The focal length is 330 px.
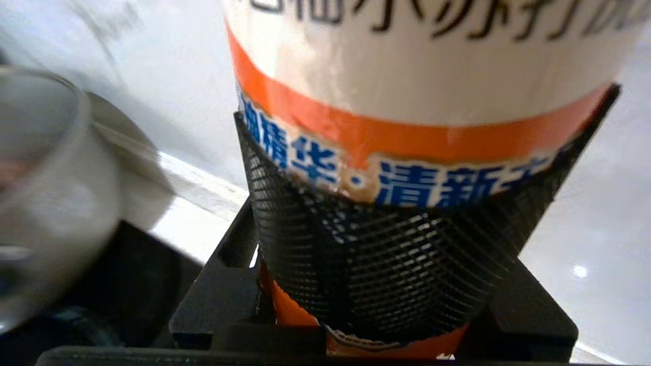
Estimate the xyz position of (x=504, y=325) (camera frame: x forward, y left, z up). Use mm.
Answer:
(76, -41, -32)

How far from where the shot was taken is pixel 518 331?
0.075m

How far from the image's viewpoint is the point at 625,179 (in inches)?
6.54

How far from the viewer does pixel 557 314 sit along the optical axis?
3.13 inches

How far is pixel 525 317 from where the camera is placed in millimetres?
78

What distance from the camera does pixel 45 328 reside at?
28.4 centimetres

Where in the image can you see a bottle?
[422,76]

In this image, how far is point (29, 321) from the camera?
28.8cm

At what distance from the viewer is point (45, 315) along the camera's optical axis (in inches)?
11.44

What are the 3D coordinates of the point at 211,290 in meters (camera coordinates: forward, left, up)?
(0.084, 0.030, -0.026)

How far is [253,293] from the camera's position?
83mm

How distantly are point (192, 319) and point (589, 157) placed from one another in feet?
0.637
